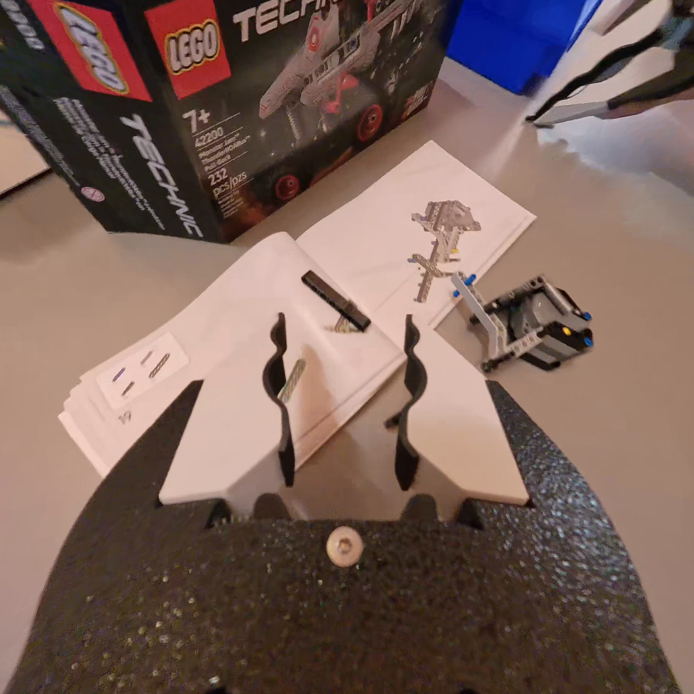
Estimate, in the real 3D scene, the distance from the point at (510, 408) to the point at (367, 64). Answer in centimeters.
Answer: ~25.0 centimeters
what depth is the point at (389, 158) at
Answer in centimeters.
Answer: ~27.9 centimeters
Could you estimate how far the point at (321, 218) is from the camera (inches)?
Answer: ~9.8 inches
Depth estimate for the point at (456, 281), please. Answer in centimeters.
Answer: ~21.5 centimeters
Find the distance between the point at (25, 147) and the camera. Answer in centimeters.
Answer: ~23.3 centimeters
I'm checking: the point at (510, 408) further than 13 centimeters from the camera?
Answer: no
